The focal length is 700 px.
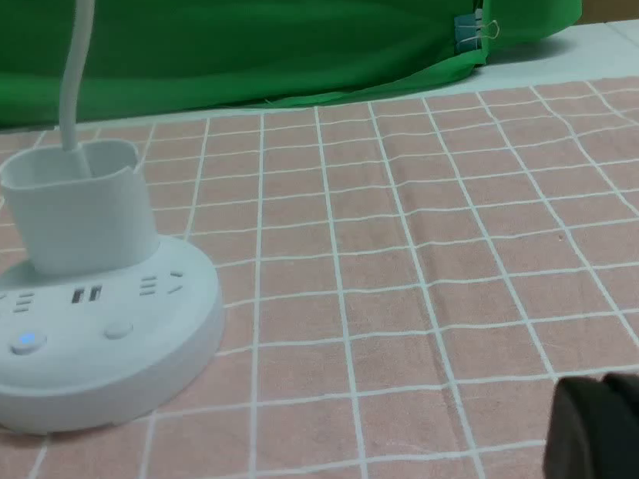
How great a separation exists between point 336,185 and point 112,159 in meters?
0.170

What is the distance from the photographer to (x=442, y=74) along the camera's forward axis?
624mm

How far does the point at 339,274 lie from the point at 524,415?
0.451 ft

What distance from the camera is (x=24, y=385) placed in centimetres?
31.5

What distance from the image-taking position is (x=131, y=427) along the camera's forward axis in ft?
1.063

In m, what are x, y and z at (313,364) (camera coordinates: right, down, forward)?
(-0.003, 0.063, 0.349)

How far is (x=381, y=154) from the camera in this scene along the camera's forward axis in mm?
524

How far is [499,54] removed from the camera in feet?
2.189

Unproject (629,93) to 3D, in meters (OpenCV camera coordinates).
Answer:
(0.257, -0.121, 0.578)

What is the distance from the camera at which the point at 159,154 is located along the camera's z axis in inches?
21.77

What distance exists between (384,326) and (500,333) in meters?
0.060

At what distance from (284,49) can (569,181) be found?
10.77 inches

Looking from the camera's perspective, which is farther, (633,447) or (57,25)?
(57,25)

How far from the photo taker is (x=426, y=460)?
0.299m

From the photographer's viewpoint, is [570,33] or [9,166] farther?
[570,33]

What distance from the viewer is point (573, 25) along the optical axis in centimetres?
71.3

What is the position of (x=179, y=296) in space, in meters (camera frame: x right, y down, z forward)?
(-0.071, 0.029, 0.356)

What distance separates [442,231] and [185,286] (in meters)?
0.167

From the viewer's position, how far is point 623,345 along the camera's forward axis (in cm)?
34.7

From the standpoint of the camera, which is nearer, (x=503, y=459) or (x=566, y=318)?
(x=503, y=459)

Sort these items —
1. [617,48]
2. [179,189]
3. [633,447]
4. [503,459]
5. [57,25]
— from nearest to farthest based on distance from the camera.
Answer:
[633,447] → [503,459] → [179,189] → [57,25] → [617,48]

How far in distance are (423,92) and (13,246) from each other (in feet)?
1.187

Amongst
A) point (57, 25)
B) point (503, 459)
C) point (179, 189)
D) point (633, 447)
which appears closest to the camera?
point (633, 447)
